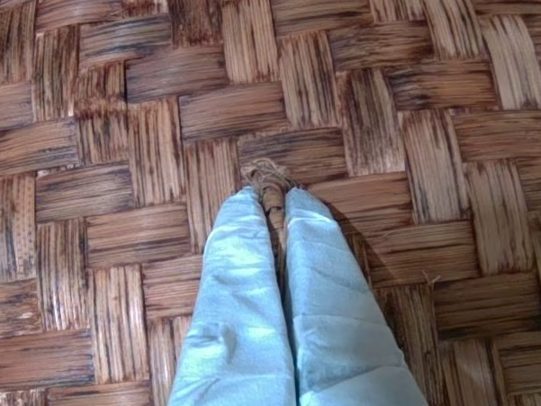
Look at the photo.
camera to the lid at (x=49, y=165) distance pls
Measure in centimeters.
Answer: 14.4 cm.
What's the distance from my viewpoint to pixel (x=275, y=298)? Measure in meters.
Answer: 0.107 m.
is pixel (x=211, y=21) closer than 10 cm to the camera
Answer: No.
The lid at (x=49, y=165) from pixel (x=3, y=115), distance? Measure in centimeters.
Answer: 2.0 cm.
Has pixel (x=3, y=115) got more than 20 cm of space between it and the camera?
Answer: No.
